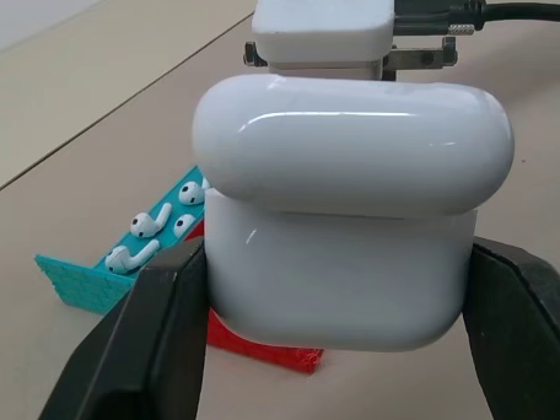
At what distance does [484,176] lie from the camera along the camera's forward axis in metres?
0.071

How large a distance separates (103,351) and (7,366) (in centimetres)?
19.5

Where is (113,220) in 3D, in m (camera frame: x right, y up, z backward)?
(-0.106, -0.007, -0.308)

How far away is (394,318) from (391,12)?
3.59 inches

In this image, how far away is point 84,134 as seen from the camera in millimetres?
430

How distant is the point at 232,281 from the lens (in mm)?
91

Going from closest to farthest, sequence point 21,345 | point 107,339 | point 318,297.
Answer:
point 107,339 → point 318,297 → point 21,345

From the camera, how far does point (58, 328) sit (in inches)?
9.30

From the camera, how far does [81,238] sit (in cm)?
29.8

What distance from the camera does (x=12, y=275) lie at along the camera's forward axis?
27.9 cm

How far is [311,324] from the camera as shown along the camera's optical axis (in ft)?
0.294

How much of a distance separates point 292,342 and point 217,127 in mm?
44

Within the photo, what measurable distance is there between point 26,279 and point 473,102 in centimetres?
27.2

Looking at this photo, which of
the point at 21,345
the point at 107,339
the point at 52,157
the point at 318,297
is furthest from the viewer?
the point at 52,157

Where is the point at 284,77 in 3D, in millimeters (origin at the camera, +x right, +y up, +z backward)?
(1, 21, -78)

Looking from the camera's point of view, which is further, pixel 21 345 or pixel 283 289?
pixel 21 345

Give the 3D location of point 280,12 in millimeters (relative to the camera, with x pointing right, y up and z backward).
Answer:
(0, 58, -144)

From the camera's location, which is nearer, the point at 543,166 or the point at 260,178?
the point at 260,178

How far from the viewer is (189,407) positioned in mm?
76

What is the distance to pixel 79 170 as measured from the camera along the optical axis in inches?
14.84

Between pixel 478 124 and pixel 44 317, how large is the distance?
9.42 inches

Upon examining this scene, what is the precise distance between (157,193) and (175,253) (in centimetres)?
24.4

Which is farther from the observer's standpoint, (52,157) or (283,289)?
(52,157)
